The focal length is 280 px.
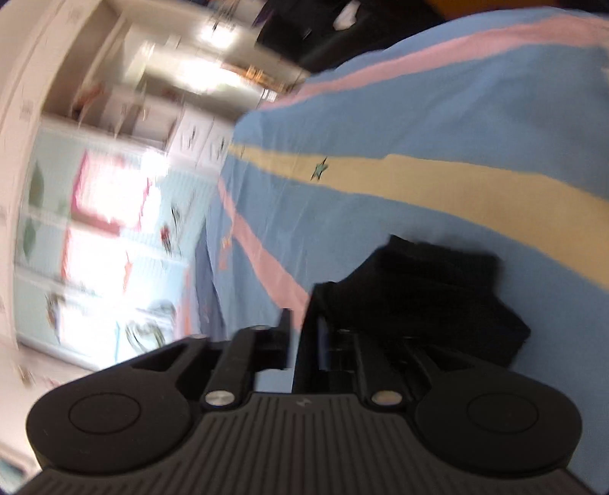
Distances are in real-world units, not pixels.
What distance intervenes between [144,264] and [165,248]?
226 mm

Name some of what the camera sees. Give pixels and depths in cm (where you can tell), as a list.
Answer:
- blue bedspread (418,115): 22.6 cm
- black garment (426,288)

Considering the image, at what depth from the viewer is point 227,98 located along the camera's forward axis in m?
3.899

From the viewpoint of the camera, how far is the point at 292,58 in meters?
1.094

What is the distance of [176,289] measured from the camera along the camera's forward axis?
7.135ft

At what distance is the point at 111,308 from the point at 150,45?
3894 millimetres

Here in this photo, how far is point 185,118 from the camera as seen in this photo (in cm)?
182.2

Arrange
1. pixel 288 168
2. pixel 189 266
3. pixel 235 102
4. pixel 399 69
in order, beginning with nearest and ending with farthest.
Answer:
pixel 399 69 → pixel 288 168 → pixel 189 266 → pixel 235 102

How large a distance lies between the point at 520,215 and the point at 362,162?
0.183 metres

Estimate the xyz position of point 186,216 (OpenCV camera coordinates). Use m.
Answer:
(-0.918, -0.239, 2.043)

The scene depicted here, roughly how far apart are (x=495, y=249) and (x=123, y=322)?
8.594 feet

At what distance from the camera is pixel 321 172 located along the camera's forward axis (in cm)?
36.1

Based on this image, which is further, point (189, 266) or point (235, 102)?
point (235, 102)

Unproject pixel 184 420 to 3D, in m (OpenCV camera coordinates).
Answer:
(-0.025, 0.035, 0.046)

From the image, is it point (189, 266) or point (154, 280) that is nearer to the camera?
point (189, 266)

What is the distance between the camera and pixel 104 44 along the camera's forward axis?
167.4cm

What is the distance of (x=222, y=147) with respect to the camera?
1.994 m

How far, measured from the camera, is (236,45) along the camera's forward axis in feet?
6.239
